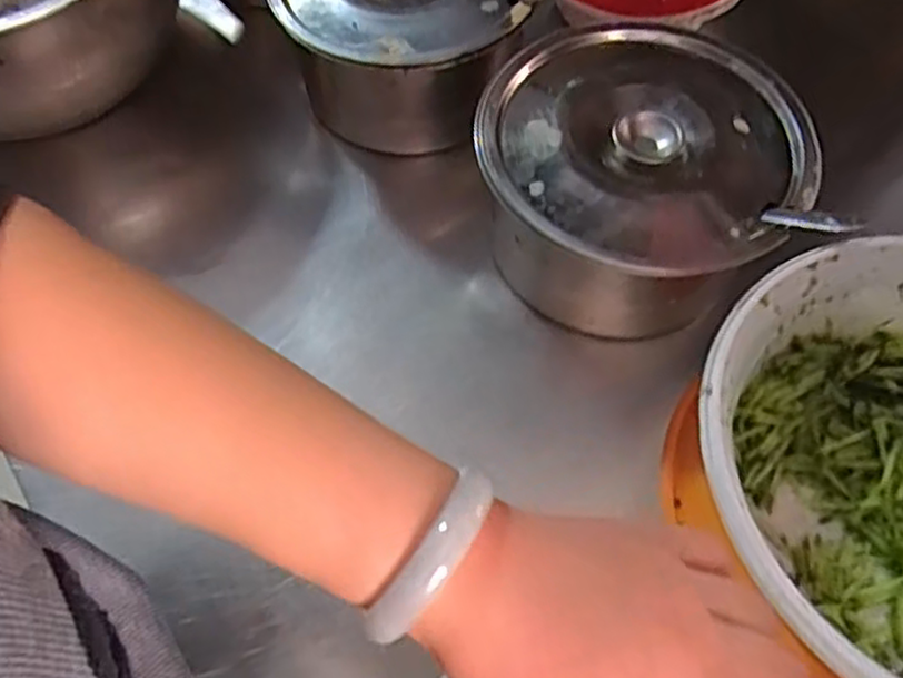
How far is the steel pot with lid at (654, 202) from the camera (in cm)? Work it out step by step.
Opposite edges: (475, 161), (822, 161)
True size ≈ 22.5 cm
Size in the image = 822 − 475 = 347 px
Focal length ≈ 810 px
Depth = focal length × true size ÷ size in the image = 810 × 22.5 ÷ 347 = 52.5 cm
